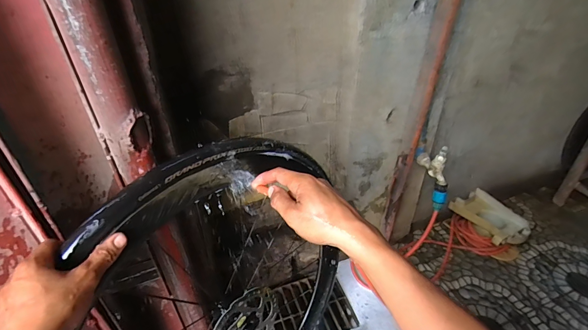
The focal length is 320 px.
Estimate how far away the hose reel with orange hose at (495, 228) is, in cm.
116.7
